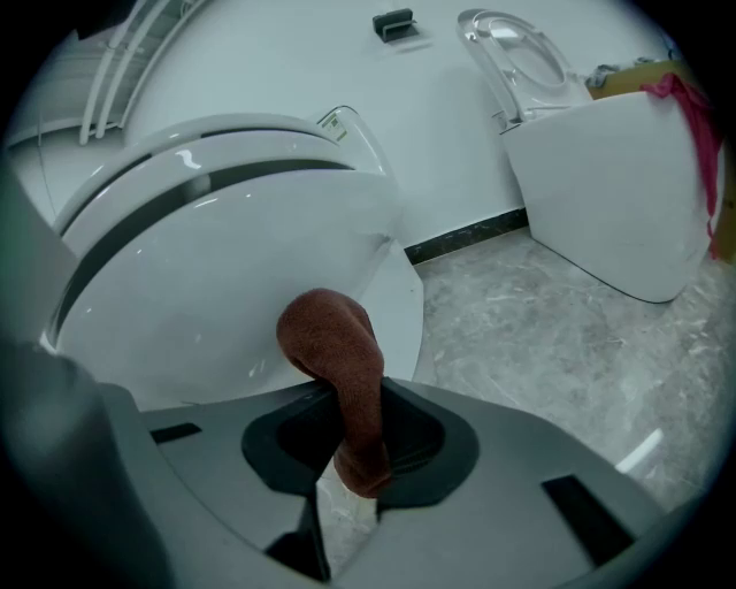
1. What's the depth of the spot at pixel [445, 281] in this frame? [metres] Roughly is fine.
around 0.62 metres
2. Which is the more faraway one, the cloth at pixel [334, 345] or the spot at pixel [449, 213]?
the spot at pixel [449, 213]
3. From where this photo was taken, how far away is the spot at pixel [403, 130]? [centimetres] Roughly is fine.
around 58 centimetres
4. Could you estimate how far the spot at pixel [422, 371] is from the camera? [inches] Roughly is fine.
around 14 inches
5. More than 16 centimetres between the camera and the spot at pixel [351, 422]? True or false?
false
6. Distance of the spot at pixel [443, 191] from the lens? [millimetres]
around 681 millimetres
